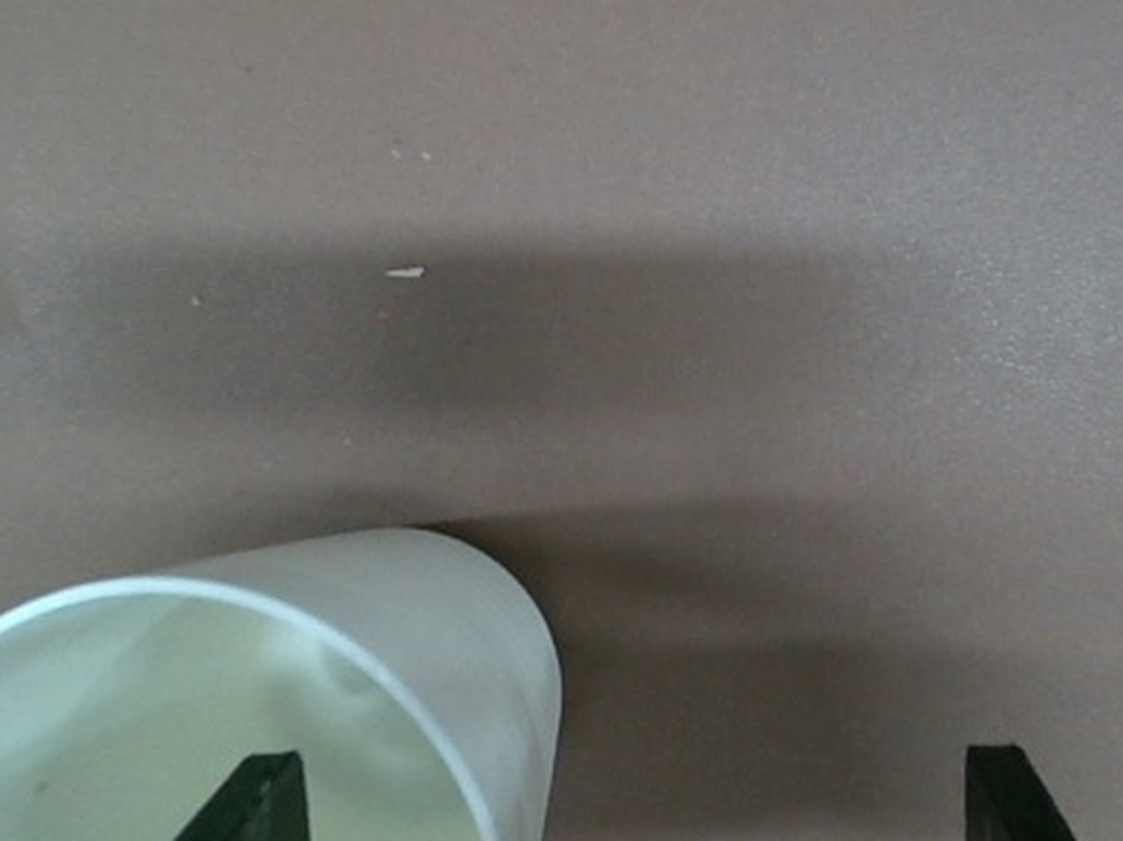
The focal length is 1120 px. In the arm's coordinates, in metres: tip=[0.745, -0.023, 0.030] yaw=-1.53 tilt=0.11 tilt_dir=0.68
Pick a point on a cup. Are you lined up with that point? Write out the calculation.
Cup: pixel (375, 646)
Spot straight below the gripper: (660, 690)
Gap right in the picture ≈ -0.023 m
Gap up in the picture ≈ 0.030 m
Picture right, in the arm's axes = (cos(yaw), sin(yaw)) = (cos(-1.53), sin(-1.53)) = (0.041, -0.999)
Picture up, in the arm's axes = (-sin(yaw), cos(yaw)) = (0.999, 0.041)
Move = gap right * picture right + gap up * picture up = -0.023 * (0.041, -0.999) + 0.030 * (0.999, 0.041) = (0.029, 0.024) m
Goal = tip + move = (0.745, -0.023) + (0.029, 0.024) = (0.774, 0.001) m
Length of the move = sqrt(0.029^2 + 0.024^2) = 0.038 m
Lined up (within 0.02 m)? 0.038 >= 0.02, so no
